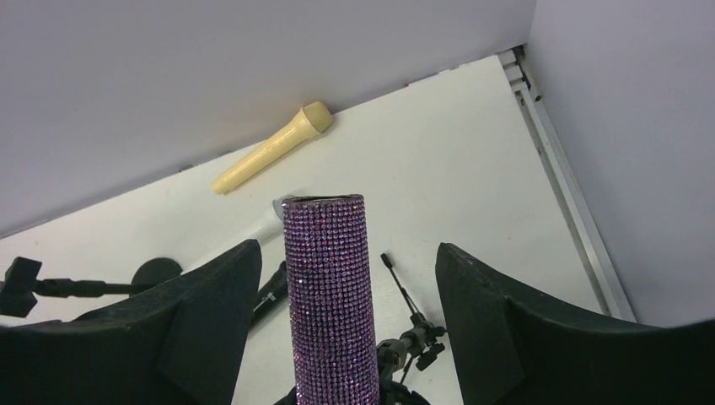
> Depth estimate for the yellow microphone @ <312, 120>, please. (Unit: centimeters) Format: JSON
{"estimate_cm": 56.7}
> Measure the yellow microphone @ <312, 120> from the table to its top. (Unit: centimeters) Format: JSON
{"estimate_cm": 4.8}
